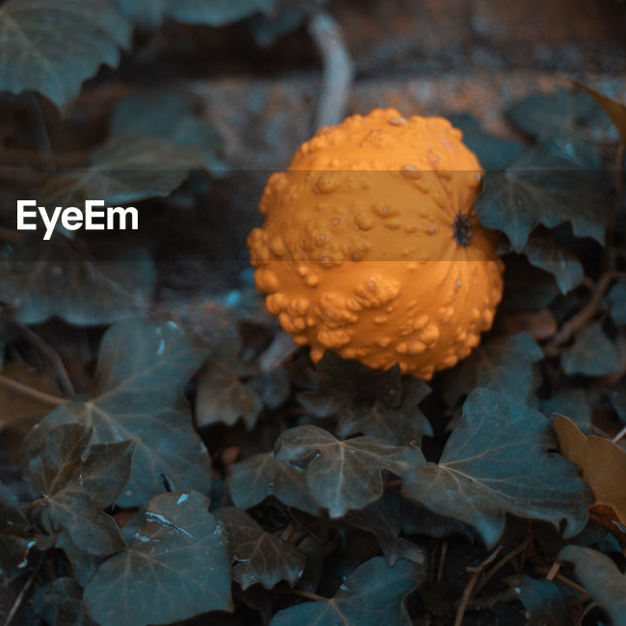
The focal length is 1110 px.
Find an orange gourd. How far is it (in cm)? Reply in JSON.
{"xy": [378, 245], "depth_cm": 36.9}
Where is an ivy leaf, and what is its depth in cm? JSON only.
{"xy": [25, 37], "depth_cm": 42.2}
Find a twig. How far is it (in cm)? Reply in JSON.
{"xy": [326, 19], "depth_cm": 49.3}
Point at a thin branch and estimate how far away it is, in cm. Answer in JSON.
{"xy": [16, 385], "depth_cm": 42.2}
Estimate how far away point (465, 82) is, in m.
0.488
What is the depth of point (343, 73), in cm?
48.3
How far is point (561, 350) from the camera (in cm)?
41.3
